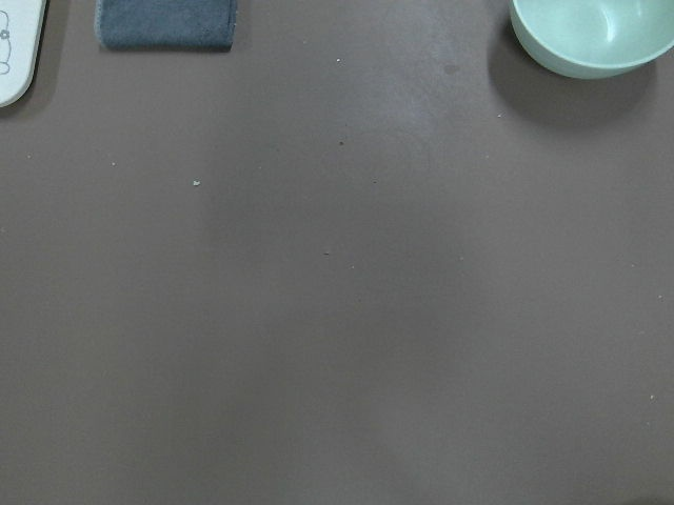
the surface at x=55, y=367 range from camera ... 40.3 centimeters
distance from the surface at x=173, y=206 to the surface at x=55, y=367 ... 16.5 centimeters
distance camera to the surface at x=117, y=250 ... 41.3 centimeters
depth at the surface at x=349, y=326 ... 39.0 centimeters
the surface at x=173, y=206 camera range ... 41.5 centimeters
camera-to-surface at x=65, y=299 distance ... 41.0 centimeters
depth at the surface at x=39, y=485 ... 39.1 centimeters
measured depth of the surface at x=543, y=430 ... 37.0 centimeters
